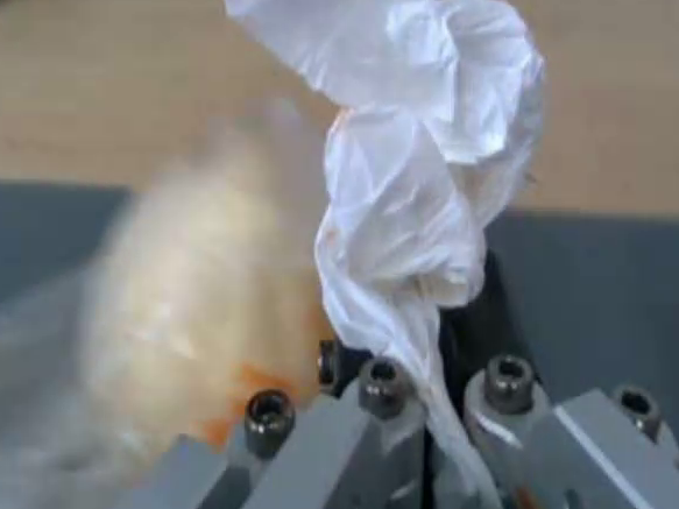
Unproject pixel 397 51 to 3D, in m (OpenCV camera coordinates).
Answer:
(0.013, -0.034, 0.125)

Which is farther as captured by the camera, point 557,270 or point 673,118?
point 673,118

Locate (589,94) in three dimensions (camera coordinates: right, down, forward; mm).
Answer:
(126, -60, 276)

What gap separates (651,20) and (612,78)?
78 mm

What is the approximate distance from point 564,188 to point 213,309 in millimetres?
150

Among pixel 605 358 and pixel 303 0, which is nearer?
pixel 303 0

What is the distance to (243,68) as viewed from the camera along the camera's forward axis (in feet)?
1.033

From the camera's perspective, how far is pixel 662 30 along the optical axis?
32.5 centimetres

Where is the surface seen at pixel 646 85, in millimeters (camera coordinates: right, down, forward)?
(159, -65, 283)

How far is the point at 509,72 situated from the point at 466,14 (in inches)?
0.55

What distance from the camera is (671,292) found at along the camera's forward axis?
0.189m

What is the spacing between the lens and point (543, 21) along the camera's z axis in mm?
332

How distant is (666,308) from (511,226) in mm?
56

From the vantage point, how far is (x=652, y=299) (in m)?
0.187

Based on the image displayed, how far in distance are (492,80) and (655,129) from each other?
17.6 centimetres

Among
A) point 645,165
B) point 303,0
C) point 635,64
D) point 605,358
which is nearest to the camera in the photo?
point 303,0

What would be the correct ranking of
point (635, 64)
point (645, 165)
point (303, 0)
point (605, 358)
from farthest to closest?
point (635, 64)
point (645, 165)
point (605, 358)
point (303, 0)

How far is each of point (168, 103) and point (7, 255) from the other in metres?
0.111

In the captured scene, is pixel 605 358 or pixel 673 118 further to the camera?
pixel 673 118

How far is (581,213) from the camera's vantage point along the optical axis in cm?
21.7

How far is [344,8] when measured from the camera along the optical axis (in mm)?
125

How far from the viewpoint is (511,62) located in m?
0.123

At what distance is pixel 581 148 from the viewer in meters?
0.247
